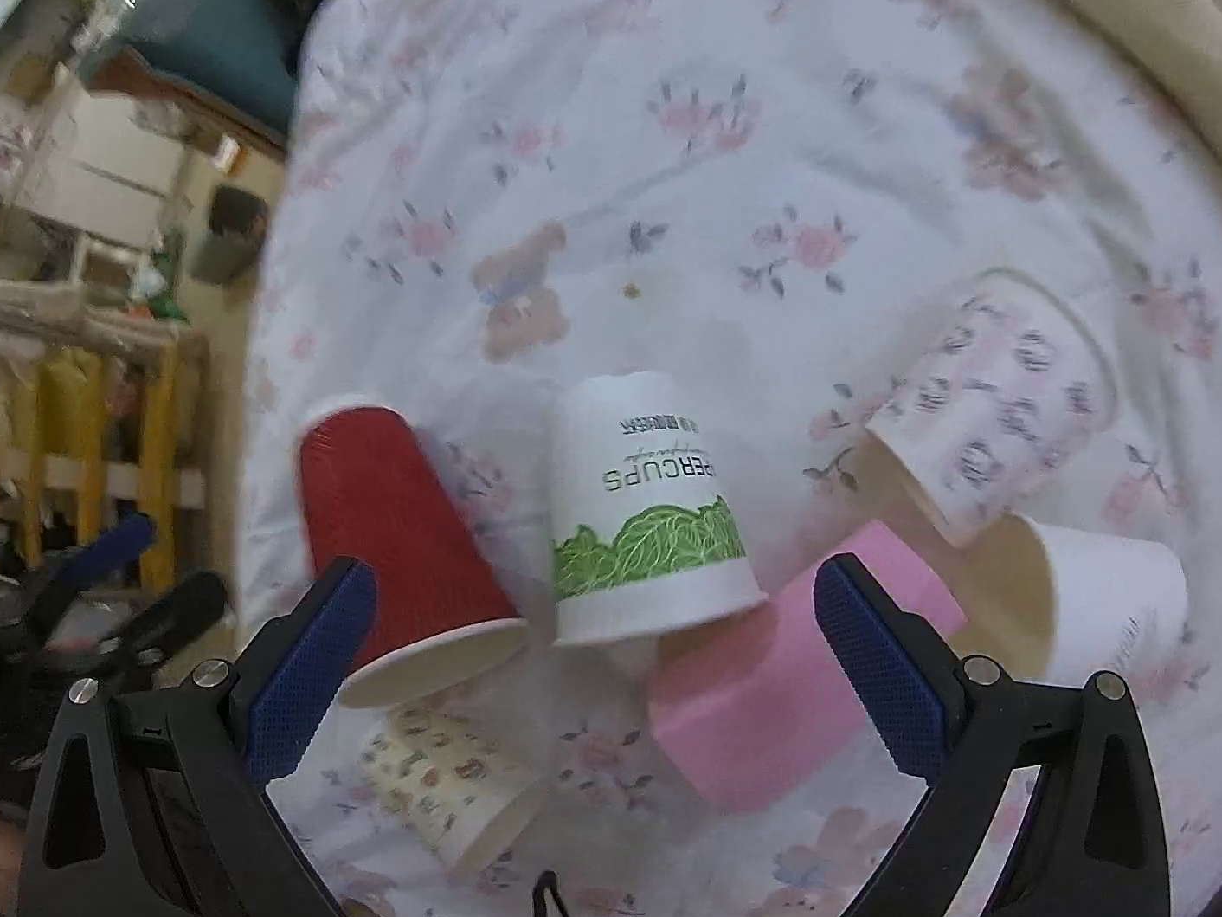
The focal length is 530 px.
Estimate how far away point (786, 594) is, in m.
0.150
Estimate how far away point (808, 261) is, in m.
0.199
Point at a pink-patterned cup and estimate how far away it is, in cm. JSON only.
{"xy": [998, 412], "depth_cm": 11.6}
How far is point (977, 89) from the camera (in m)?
0.168
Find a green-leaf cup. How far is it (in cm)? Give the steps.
Pixel: (646, 515)
Edges: (549, 530), (718, 479)
Apparent size = sqrt((718 - 549)^2 + (530 - 479)^2) = 177 px
True size ≈ 5.5 cm
Depth = focal length * true size / apparent size = 530 * 5.5 / 177 = 16.5 cm
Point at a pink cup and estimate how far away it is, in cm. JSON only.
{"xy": [780, 688], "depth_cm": 13.3}
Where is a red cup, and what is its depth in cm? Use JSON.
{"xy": [395, 541], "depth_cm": 18.7}
